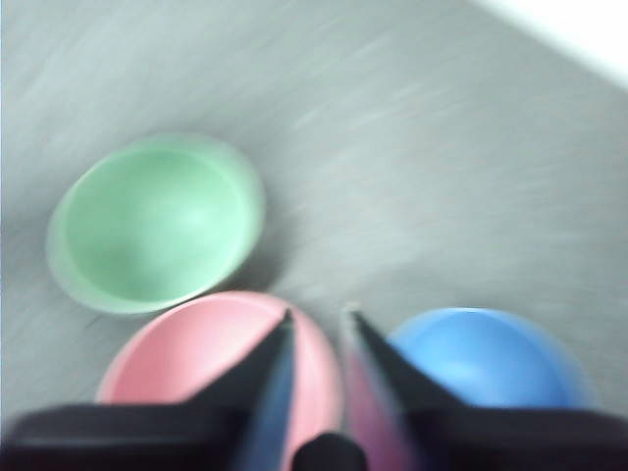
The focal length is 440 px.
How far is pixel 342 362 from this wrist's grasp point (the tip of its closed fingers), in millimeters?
38

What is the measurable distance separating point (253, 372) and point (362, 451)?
0.026 metres

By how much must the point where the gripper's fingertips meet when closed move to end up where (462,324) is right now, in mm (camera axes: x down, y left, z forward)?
(42, -106, 200)

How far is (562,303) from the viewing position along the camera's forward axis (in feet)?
1.332

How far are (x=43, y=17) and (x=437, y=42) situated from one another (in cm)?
47.7

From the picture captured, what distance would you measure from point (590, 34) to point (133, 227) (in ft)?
1.981

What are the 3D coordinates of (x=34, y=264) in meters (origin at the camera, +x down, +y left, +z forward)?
(0.027, 0.251, 0.389)

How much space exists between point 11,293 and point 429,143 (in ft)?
1.383

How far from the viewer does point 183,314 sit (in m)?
0.318

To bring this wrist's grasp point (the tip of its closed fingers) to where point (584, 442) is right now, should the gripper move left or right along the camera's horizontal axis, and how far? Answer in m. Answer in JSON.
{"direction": "right", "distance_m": 0.032}

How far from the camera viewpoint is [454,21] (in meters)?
0.578

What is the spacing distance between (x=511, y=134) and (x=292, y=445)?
0.489 metres

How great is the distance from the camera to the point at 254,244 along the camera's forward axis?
1.355ft

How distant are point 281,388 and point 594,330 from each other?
15.93 inches

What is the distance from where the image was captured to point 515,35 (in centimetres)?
57.4

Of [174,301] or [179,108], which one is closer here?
[174,301]

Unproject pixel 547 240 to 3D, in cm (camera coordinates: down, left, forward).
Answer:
(0.7, -22.1, 43.6)

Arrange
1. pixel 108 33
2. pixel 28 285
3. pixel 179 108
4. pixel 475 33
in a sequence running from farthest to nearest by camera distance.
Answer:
pixel 475 33, pixel 108 33, pixel 179 108, pixel 28 285

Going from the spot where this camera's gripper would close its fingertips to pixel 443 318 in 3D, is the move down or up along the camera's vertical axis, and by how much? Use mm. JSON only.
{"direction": "down", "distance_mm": 36}

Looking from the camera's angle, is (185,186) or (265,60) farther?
(265,60)

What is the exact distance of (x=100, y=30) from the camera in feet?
1.710

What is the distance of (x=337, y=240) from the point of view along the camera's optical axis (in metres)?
0.420

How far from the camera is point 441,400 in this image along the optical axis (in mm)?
80

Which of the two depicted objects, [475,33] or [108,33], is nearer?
[108,33]

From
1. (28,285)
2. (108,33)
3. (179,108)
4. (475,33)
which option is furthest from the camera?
(475,33)

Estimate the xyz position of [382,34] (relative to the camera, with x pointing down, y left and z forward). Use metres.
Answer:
(-0.249, -0.075, 0.555)

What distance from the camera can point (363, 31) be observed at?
555mm
